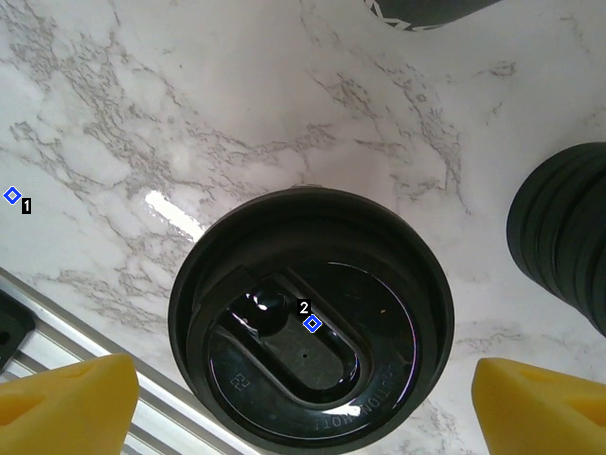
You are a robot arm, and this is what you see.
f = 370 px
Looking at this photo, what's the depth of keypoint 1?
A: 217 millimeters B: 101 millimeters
A: 217 millimeters

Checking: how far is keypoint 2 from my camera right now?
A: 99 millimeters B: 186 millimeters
A: 99 millimeters

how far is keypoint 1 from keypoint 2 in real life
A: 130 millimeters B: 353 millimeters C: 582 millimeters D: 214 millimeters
D: 214 millimeters

